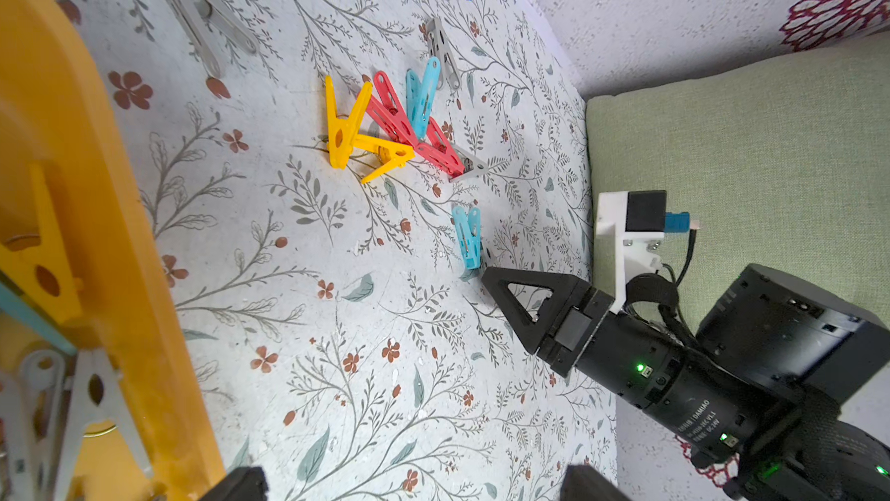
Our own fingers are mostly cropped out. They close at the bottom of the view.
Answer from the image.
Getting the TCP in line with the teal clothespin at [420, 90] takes 0.0 centimeters to the left and 10.6 centimeters up.
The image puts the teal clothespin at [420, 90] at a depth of 27.2 centimeters.
